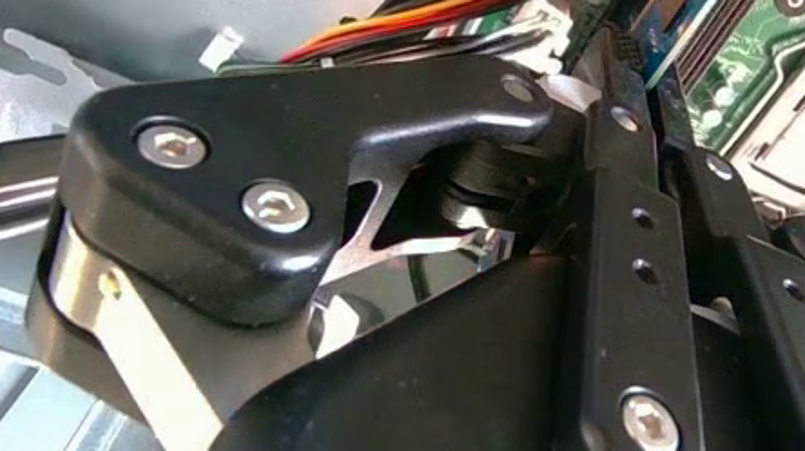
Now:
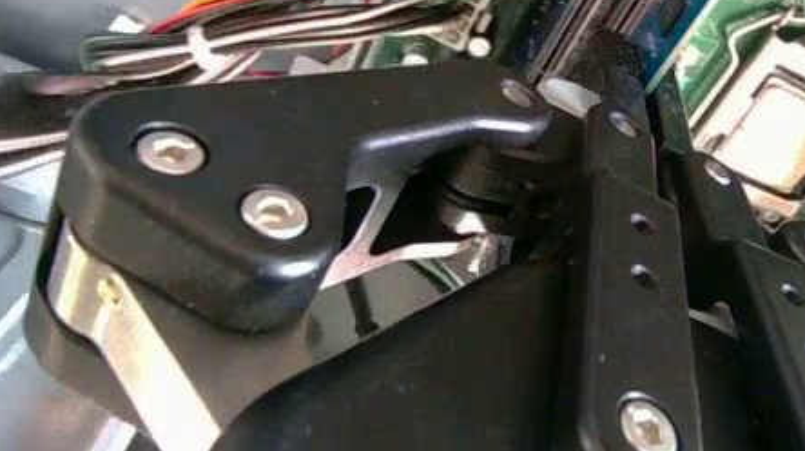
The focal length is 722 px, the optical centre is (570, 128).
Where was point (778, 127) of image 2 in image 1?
out of view
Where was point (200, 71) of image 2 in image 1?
hidden
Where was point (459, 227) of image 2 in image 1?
moved
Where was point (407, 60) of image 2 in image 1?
hidden
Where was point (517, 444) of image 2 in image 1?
on the gripper
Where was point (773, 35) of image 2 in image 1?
out of view
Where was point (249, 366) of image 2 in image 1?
on the gripper
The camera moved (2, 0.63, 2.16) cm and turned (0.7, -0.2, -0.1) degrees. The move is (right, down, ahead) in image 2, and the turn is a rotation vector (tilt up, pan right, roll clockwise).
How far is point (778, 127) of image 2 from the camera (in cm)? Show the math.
Same point in image 1: out of view, so can't triangulate
Depth ≈ 21.8 cm
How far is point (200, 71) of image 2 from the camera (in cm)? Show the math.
Same point in image 1: hidden, so can't triangulate
Depth ≈ 15.3 cm
